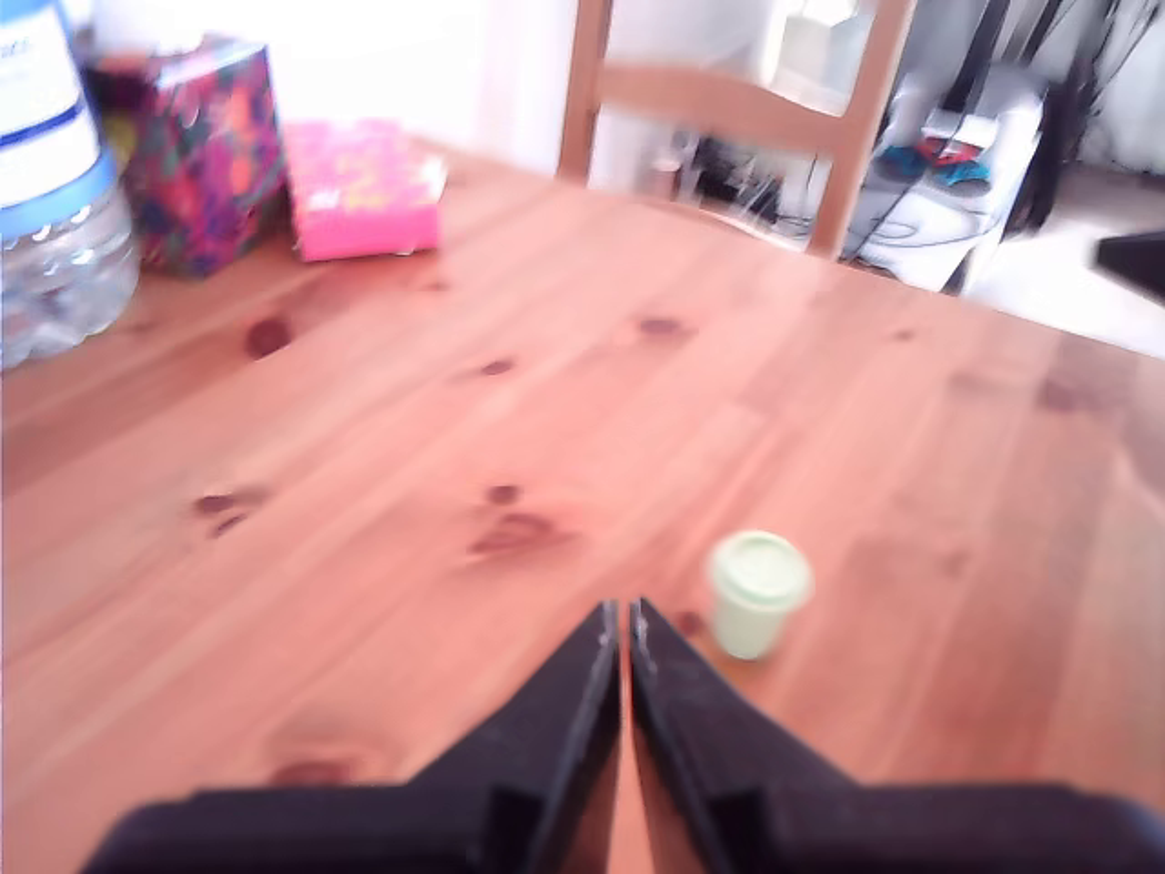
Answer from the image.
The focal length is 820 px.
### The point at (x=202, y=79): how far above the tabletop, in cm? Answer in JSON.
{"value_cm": 11.9}

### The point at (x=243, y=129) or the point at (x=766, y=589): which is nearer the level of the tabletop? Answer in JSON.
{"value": "point at (x=766, y=589)"}

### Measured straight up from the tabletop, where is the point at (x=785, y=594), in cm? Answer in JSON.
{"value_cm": 4.0}

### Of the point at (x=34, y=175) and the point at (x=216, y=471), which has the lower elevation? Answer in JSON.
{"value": "point at (x=216, y=471)"}

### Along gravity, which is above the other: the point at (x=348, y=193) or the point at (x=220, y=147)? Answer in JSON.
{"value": "point at (x=220, y=147)"}

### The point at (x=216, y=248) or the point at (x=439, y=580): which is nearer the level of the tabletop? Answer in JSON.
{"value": "point at (x=439, y=580)"}

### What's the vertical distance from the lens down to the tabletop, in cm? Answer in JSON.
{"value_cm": 26.5}

